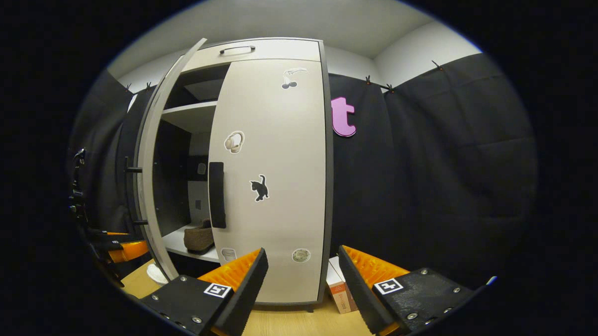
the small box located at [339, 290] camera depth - 29.7 cm
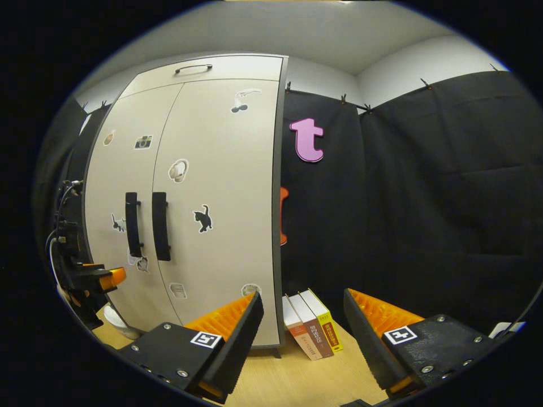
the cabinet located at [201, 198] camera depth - 32.8 cm
